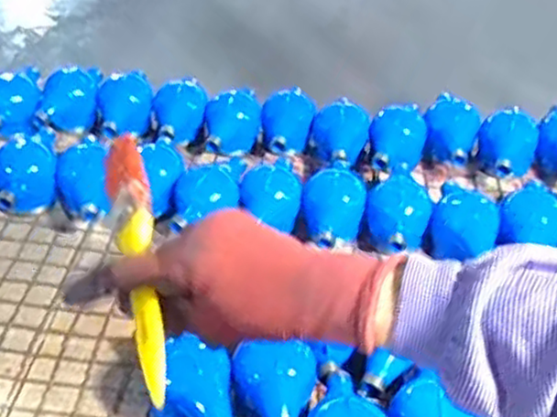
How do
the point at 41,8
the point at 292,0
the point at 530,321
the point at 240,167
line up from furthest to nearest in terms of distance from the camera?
the point at 41,8 > the point at 292,0 > the point at 240,167 > the point at 530,321

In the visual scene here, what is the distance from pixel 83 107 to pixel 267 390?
1.864ft

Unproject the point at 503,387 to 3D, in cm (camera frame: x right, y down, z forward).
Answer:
(11.6, 9.2, 38.1)

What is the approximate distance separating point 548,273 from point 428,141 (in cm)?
69.9

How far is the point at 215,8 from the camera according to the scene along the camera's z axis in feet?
5.922

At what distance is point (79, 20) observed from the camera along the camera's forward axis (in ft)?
6.019

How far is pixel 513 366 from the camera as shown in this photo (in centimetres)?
37.8

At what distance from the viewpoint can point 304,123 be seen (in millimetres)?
1079

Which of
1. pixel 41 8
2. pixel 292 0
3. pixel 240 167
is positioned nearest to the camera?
pixel 240 167

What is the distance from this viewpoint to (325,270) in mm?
411

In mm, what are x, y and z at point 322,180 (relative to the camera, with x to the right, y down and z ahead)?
(58, -36, 944)

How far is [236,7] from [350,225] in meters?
1.021

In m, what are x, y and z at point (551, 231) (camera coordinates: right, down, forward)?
(0.344, 0.029, 0.924)

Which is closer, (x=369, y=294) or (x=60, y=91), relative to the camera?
(x=369, y=294)

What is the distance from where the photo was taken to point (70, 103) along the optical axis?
1.085 metres

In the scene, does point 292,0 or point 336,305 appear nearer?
point 336,305

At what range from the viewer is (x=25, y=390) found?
761 millimetres

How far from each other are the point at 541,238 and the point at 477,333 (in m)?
0.583

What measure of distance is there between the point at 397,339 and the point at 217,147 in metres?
0.681

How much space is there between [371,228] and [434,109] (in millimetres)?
252

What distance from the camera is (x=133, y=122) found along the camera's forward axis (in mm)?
1097

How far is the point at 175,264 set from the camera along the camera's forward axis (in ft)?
1.315
